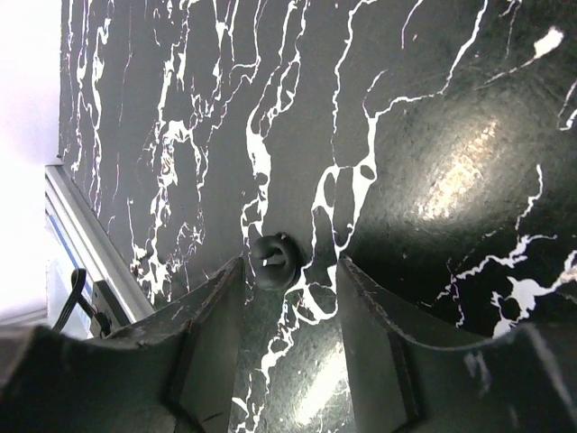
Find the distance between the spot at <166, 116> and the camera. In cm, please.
23.6 cm
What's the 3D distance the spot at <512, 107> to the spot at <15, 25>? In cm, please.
46.6 cm
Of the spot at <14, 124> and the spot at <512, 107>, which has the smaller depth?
the spot at <512, 107>
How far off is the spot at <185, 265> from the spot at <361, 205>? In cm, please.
15.2 cm
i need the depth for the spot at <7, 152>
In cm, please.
42.9 cm
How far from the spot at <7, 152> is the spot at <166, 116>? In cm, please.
32.8 cm
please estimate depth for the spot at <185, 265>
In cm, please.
24.7 cm
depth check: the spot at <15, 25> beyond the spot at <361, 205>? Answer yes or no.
yes
